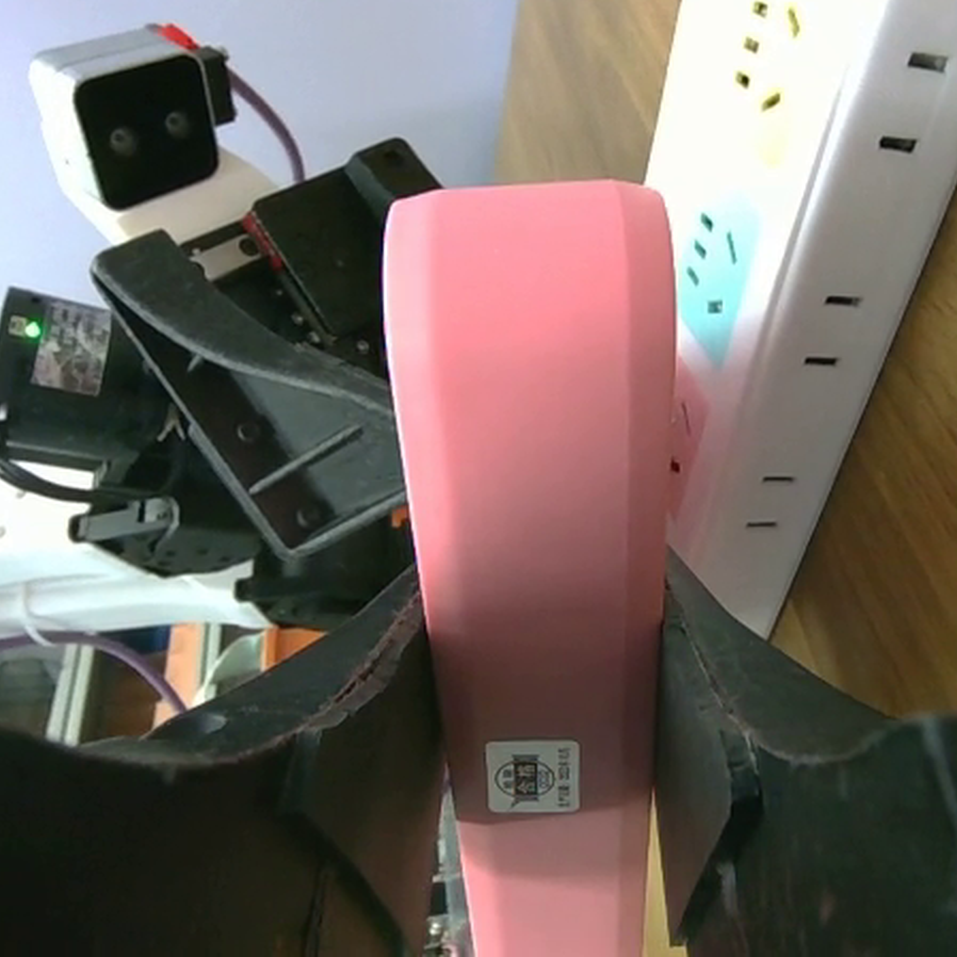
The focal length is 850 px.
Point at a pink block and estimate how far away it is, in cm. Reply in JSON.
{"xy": [529, 295], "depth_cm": 8.8}
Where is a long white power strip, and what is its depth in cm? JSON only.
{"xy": [838, 60], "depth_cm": 12.3}
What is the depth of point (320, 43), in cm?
55.5
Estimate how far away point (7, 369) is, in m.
0.277
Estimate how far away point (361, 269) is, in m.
0.274
